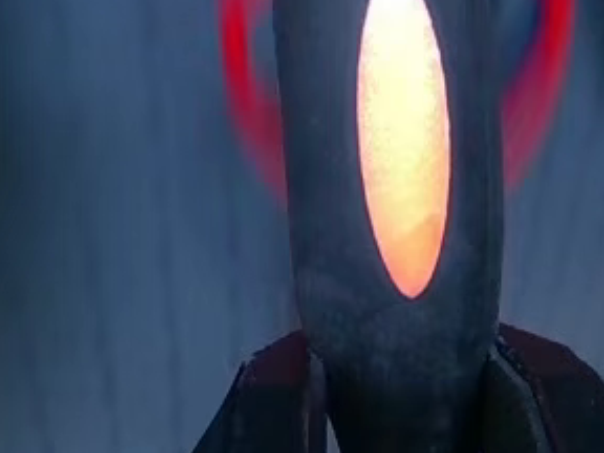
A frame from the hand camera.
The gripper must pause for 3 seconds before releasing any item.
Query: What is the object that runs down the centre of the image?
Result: It is a dark, elongated object with a bright, orange-to-white oval area on it, although its exact identity is unclear.
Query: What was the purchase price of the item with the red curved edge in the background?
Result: The photo cannot show its price.
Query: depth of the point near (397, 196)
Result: 3.4 inches
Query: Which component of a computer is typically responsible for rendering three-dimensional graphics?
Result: The graphics processing unit.
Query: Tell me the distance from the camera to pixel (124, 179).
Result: 11.0 inches
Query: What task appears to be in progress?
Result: Grasping or moving a dark object.
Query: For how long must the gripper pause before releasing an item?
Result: The gripper must pause for 3 seconds before releasing an item.
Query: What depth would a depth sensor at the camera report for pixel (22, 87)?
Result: 9.8 inches
